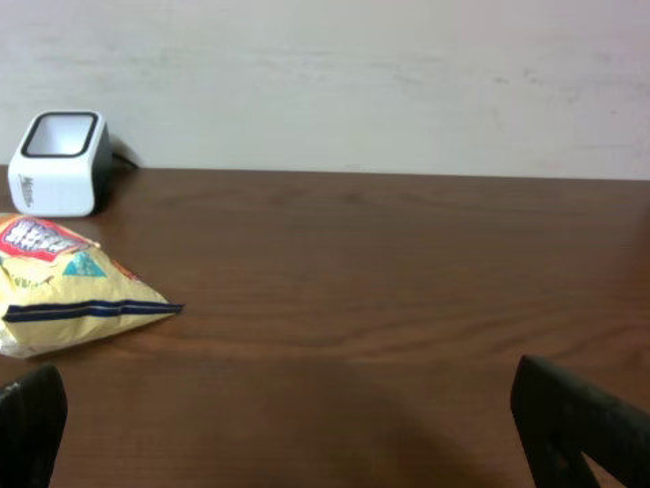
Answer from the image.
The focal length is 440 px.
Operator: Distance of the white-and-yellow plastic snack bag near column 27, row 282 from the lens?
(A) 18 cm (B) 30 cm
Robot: (B) 30 cm
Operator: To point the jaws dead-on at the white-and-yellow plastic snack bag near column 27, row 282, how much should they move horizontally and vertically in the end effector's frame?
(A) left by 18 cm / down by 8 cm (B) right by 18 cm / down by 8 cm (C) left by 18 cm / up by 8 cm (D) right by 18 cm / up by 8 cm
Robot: (A) left by 18 cm / down by 8 cm
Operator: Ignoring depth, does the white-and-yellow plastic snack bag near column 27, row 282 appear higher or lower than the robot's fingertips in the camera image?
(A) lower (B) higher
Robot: (B) higher
